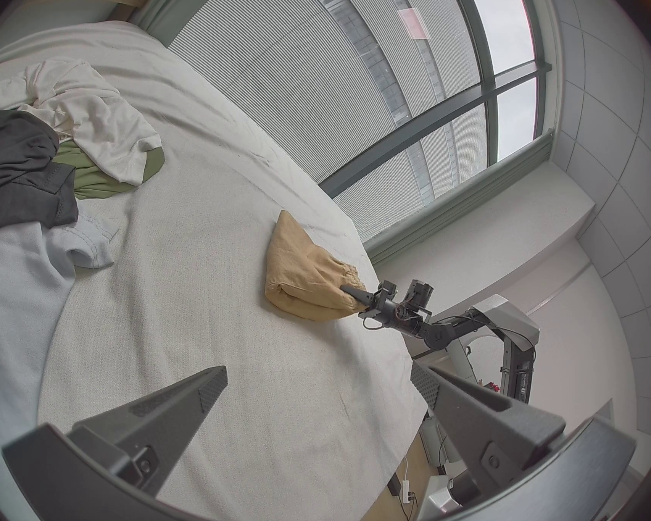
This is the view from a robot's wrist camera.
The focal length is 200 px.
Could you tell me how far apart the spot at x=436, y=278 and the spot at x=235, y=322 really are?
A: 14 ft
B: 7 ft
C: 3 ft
B
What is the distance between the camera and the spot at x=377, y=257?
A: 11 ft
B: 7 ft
B
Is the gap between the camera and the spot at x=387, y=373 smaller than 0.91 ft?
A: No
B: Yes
A
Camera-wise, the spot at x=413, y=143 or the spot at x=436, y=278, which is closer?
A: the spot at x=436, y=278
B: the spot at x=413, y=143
B
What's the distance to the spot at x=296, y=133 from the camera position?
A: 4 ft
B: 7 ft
A
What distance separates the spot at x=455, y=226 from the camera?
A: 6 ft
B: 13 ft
A
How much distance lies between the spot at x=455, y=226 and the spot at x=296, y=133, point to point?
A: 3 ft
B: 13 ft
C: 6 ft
C
